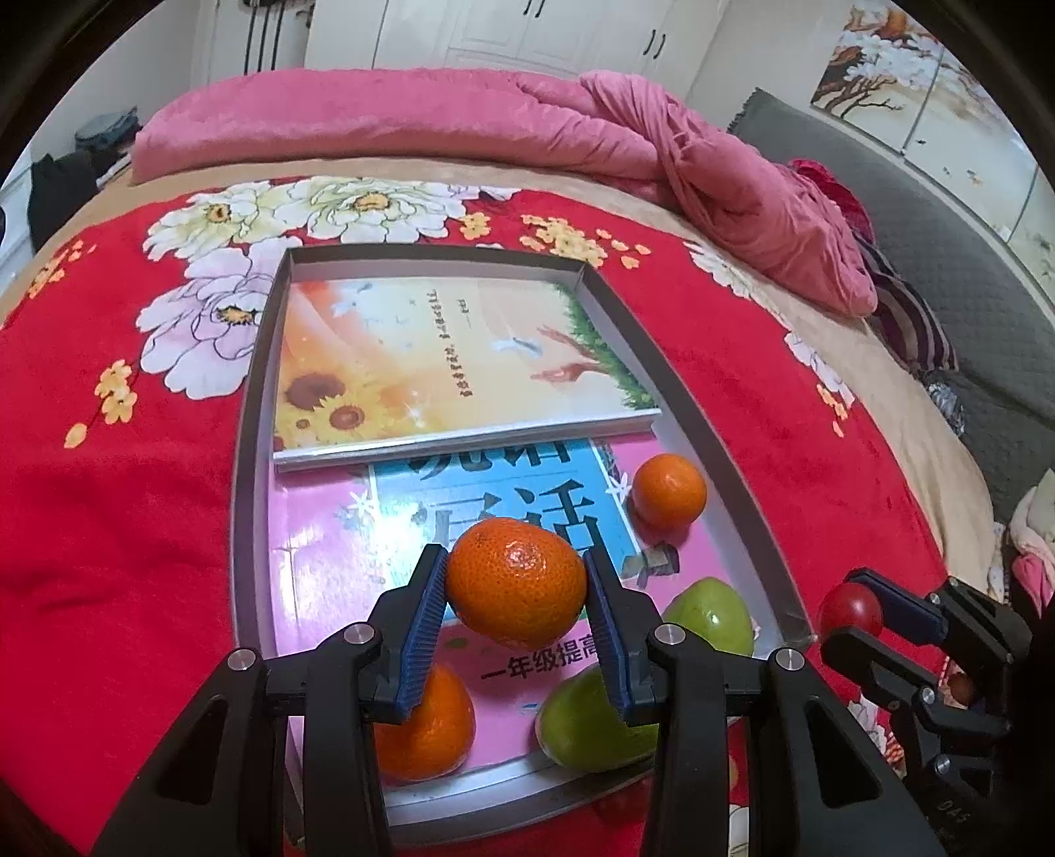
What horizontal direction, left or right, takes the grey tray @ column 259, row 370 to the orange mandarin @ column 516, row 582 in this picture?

right

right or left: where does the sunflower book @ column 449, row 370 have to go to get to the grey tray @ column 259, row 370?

left

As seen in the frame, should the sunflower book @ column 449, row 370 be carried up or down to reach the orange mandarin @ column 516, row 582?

down

